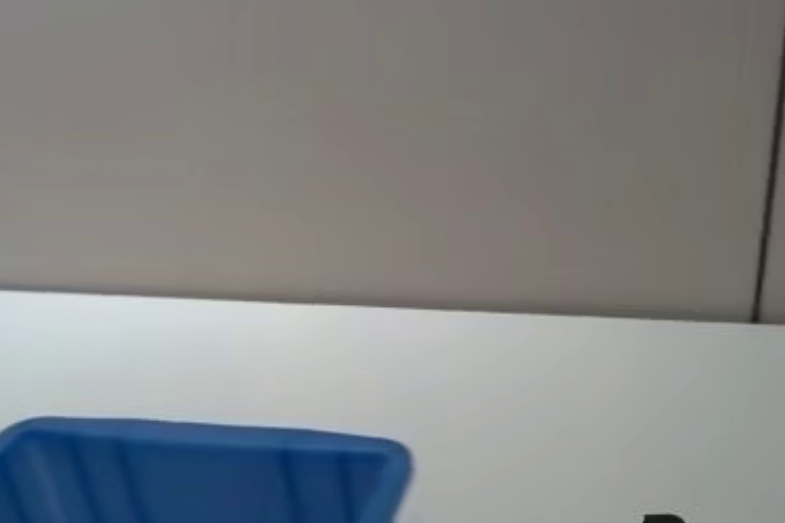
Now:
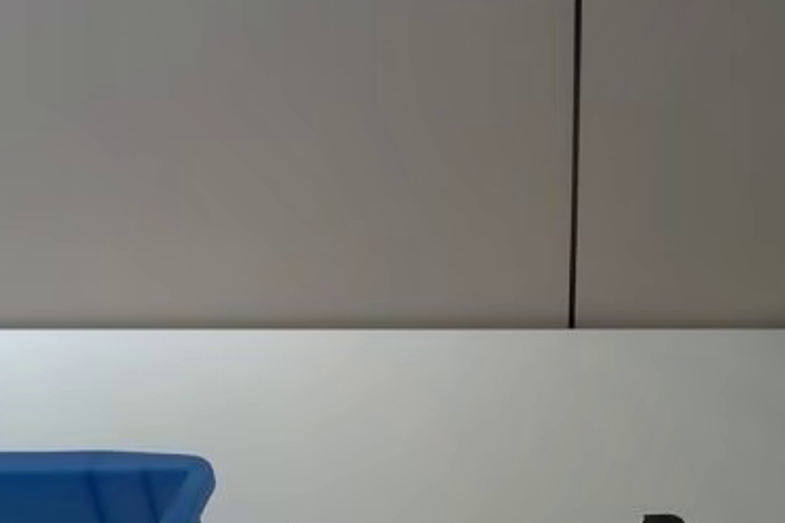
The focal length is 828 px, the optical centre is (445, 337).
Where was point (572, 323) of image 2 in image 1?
[757, 317]
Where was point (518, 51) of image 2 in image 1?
[725, 20]
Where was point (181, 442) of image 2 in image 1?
[353, 421]
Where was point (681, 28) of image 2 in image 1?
out of view
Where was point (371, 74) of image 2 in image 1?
[561, 45]
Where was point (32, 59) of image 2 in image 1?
[216, 29]
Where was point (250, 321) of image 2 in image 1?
[414, 300]
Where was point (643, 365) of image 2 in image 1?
out of view
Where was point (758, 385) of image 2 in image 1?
out of view
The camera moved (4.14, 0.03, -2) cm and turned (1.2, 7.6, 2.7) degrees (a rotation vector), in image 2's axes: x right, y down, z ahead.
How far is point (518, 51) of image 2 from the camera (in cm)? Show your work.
Match in image 1: (725, 20)
Lens distortion: small
Without the rotation = (725, 20) rotated by (-1.2, -7.6, -2.7) degrees = (592, 40)
Disparity in x = 592 - 518 = 74 px
Pixels from centre = 592 - 445 = 147 px
Depth = (focal length · move right - pixels from centre · move ahead) / disparity = (828 · 4.14 - 147 · (-2)) / 74 = (3427.92 - (-294)) / 74 = 3721.92 / 74 = 50.3 cm
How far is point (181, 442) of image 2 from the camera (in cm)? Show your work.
Match in image 1: (353, 421)
Lens distortion: small
Without the rotation = (353, 421) rotated by (-1.2, -7.6, -2.7) degrees = (244, 448)
Disparity in x = 244 - 181 = 63 px
Pixels from centre = 244 - 445 = -201 px
Depth = (focal length · move right - pixels from centre · move ahead) / disparity = (828 · 4.14 - (-201) · (-2)) / 63 = (3427.92 - 402) / 63 = 3025.92 / 63 = 48.0 cm
